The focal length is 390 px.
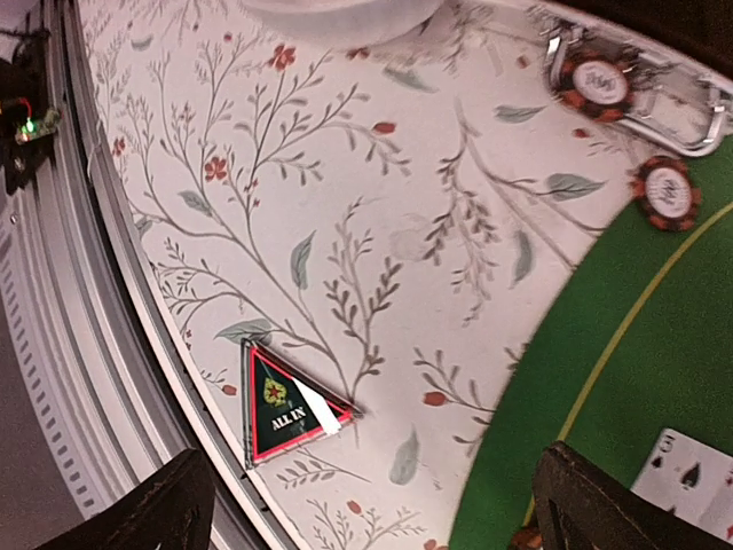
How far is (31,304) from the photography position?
0.739 feet

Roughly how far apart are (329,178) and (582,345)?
0.14 meters

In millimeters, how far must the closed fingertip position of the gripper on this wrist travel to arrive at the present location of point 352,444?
86

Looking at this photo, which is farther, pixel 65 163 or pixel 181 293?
pixel 65 163

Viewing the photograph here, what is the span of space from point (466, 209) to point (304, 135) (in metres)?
0.09

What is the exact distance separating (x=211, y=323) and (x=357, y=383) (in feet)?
0.27

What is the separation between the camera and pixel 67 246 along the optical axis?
222 mm

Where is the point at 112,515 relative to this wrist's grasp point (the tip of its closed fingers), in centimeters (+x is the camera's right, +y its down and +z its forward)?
(-5.3, -0.3, -3.6)

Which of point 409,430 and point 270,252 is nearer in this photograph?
point 409,430

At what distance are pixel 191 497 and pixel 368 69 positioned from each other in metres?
0.21

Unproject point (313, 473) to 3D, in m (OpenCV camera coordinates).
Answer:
(-0.027, 0.100, 0.176)

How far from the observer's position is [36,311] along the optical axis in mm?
224

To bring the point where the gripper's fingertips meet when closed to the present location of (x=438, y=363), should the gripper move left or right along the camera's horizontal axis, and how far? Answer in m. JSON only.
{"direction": "right", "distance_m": 0.030}

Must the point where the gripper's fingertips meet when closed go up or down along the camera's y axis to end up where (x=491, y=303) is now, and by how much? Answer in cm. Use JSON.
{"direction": "up", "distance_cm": 3.9}

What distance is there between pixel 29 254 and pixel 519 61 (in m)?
0.37

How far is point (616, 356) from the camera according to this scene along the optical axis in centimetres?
15.3

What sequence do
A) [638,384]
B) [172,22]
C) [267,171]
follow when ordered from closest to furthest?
[638,384]
[267,171]
[172,22]

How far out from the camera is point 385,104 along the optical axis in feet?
0.62

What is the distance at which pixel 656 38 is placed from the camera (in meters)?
0.13

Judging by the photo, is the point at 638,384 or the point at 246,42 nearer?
the point at 638,384

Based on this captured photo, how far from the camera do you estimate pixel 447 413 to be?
0.549 feet

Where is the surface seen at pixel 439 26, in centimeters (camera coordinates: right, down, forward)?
(4.0, -13.8, 18.7)

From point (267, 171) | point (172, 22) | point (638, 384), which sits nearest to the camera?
point (638, 384)

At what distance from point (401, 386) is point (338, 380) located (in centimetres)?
3.0

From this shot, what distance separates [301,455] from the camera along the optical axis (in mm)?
178

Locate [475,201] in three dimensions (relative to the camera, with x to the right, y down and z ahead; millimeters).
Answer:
(50, -33, 175)

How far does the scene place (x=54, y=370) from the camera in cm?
21.4
